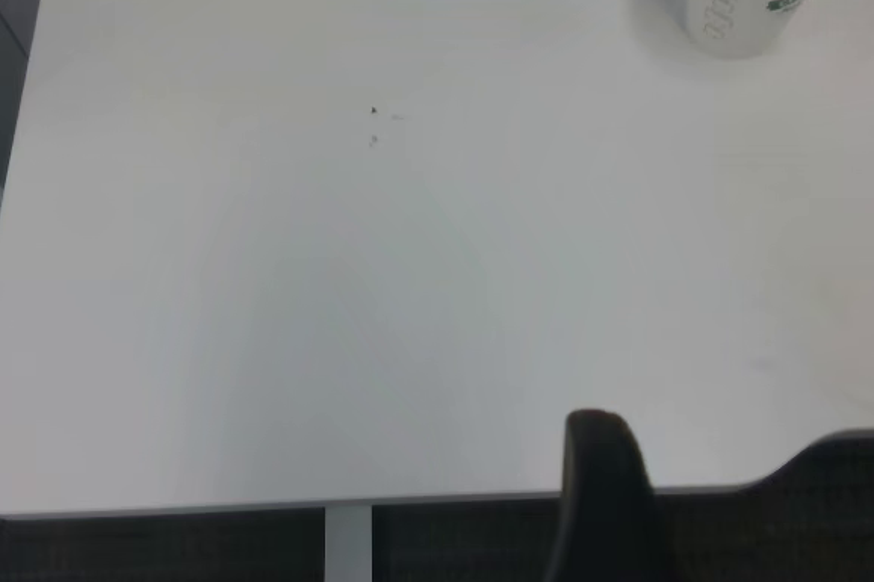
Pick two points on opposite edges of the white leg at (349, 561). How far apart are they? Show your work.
Real span: about 6.5 cm
Opposite edges: (324, 561), (371, 561)
Span in the image = 371 - 324 = 47 px
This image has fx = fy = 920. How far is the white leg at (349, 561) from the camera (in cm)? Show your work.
Depth = focal length * real span / span in the image = 920 * 6.5 / 47 = 127.2 cm
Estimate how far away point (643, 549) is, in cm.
9.2
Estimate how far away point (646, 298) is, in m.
0.512
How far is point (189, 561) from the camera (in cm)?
131.9
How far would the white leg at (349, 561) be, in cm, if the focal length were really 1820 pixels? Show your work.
Depth = focal length * real span / span in the image = 1820 * 6.5 / 47 = 251.7 cm
